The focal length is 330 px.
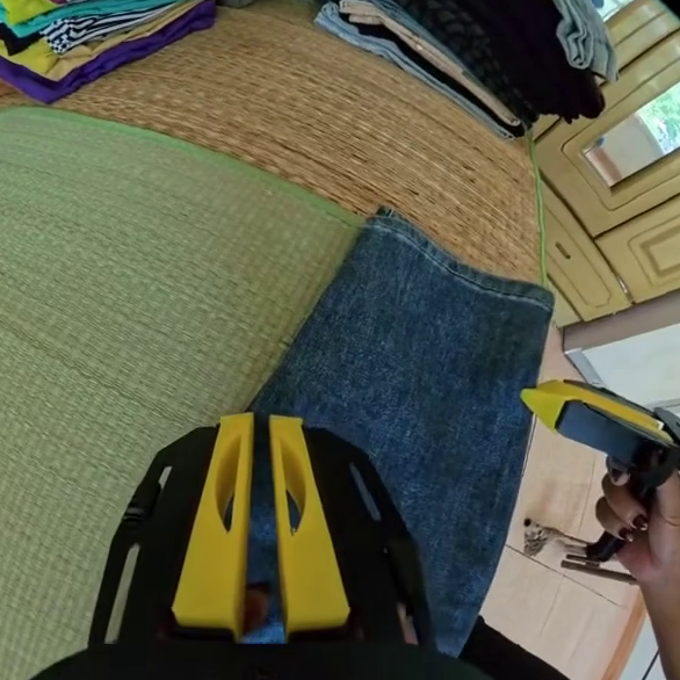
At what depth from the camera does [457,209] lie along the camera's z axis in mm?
508

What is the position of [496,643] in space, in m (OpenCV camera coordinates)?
(0.268, 0.407, 0.320)

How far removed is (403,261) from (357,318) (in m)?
0.10

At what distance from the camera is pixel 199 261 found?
31.3 centimetres

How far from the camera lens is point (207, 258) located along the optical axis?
318mm

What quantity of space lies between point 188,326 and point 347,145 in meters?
0.37

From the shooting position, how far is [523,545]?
149.5cm

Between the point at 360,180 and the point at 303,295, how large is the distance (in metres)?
0.21

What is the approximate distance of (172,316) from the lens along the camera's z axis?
284 millimetres

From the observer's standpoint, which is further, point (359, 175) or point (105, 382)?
point (359, 175)

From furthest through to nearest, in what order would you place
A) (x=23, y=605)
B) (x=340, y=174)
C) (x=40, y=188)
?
(x=340, y=174) > (x=40, y=188) > (x=23, y=605)

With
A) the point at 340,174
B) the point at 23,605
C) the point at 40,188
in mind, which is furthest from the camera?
the point at 340,174

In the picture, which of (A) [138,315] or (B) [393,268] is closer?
(A) [138,315]

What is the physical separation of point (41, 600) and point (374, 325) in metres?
0.43

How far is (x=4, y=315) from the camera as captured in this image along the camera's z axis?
21.5 cm

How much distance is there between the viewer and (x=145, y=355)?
10.30 inches

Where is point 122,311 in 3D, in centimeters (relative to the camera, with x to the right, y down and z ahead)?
(-19.9, -3.8, 26.6)

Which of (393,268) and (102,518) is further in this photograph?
(393,268)

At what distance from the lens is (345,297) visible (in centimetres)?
35.3

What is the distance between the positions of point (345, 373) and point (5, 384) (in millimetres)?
333

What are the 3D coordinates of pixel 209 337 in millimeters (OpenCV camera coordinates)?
(-120, -6, 291)

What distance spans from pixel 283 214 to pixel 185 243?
0.387 feet

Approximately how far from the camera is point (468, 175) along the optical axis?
567 mm
